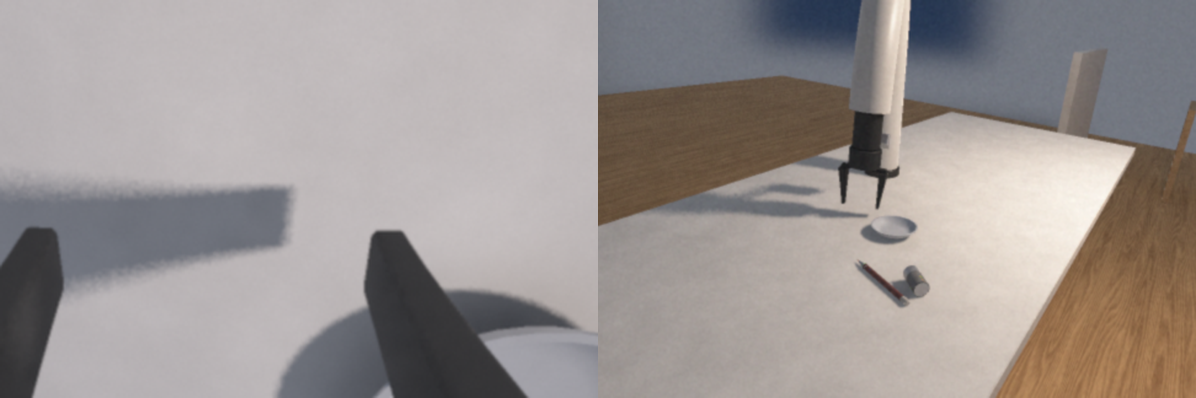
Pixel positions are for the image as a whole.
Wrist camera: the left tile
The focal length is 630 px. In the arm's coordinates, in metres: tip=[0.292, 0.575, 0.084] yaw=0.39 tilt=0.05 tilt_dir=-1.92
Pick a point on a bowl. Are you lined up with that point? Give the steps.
Bowl: pixel (549, 379)
Spot straight below the gripper: (216, 202)
Error right in the image ≈ 0.090 m
Error up in the image ≈ -0.052 m
Image right, in the arm's axes = (cos(yaw), sin(yaw)) = (cos(0.39), sin(0.39)) = (0.925, 0.380)
Image up, in the arm's axes = (-sin(yaw), cos(yaw)) = (-0.380, 0.925)
Move = error right · image right + error up · image up = 0.090 · (0.925, 0.380) + (-0.052) · (-0.380, 0.925) = (0.103, -0.014) m
Target = tip + move = (0.292, 0.575) + (0.103, -0.014) = (0.395, 0.561) m
Length of the move = √(0.103² + (-0.014)²) = 0.104 m
Lined up (within 0.02 m)? 0.104 ≥ 0.02, so no
